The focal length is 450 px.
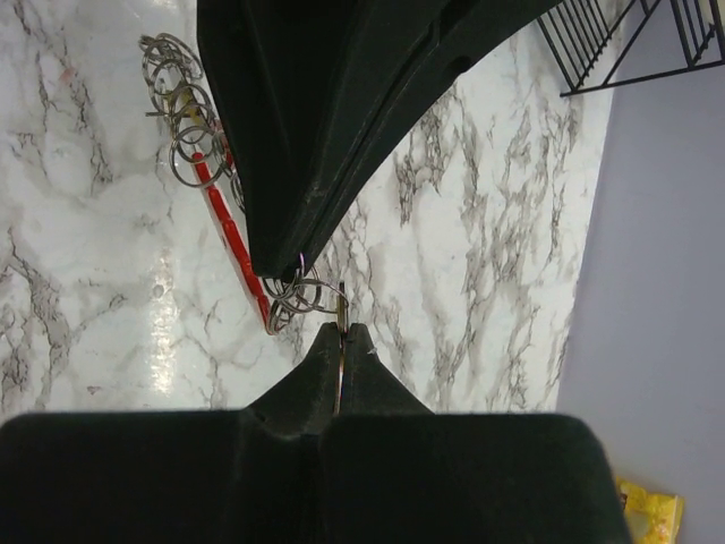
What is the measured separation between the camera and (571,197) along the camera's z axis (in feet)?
1.940

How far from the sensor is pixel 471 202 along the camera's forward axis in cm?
49.8

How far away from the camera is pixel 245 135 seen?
13.5cm

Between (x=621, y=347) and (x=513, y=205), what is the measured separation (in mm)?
254

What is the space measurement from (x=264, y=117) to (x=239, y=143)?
11 millimetres

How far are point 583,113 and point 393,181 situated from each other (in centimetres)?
31.2

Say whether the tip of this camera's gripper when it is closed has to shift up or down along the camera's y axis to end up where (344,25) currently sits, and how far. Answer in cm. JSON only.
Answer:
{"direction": "up", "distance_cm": 7.9}

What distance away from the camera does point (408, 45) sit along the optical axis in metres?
0.100

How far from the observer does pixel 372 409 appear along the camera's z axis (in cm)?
7.9

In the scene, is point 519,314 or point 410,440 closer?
point 410,440

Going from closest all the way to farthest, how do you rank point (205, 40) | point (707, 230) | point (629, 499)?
point (205, 40) < point (707, 230) < point (629, 499)

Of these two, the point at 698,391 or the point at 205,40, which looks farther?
the point at 698,391

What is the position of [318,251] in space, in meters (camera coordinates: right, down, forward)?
(-0.015, -0.007, 0.141)

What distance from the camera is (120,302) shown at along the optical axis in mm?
330

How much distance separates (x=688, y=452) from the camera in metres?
0.527

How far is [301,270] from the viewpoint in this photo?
0.138 meters

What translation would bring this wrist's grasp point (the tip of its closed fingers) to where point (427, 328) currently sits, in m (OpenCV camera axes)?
(0.075, 0.040, 0.349)

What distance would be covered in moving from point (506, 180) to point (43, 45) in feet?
1.454

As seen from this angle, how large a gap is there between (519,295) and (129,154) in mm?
462

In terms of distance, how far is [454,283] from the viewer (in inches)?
20.00

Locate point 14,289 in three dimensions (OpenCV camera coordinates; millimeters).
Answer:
(-235, 10, 294)

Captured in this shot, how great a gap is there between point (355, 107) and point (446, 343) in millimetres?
441

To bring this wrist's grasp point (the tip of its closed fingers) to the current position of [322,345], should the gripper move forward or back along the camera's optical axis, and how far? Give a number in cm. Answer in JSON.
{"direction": "back", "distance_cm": 2.8}

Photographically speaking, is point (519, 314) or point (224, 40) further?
point (519, 314)

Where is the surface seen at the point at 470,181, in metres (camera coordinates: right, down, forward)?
(0.116, -0.102, 0.491)

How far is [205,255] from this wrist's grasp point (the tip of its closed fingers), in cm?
24.3

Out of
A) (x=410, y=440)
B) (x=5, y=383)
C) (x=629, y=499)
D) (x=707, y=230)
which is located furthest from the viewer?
(x=629, y=499)
